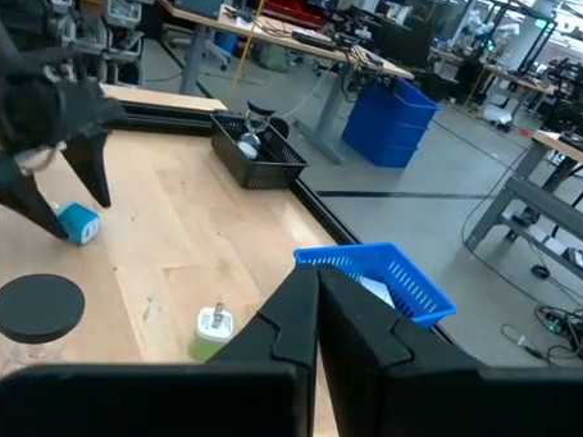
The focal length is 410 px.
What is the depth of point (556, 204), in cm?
245.4
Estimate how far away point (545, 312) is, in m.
2.292
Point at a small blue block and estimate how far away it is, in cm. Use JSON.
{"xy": [80, 219], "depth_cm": 40.1}
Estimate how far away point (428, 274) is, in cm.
226.5
